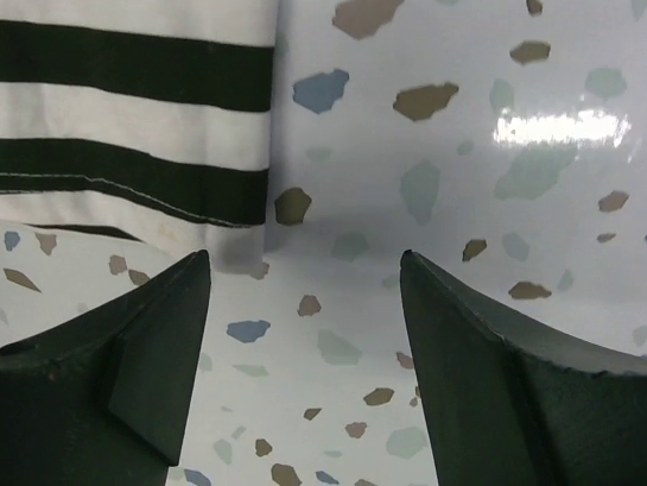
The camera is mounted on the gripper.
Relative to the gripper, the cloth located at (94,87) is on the left.
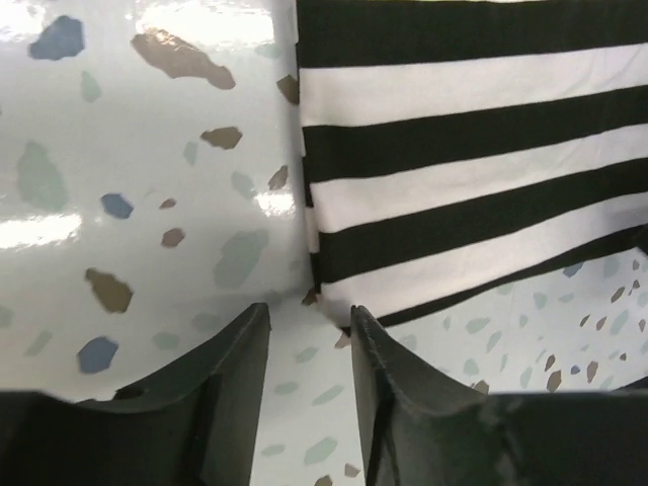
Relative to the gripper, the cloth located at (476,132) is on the right.
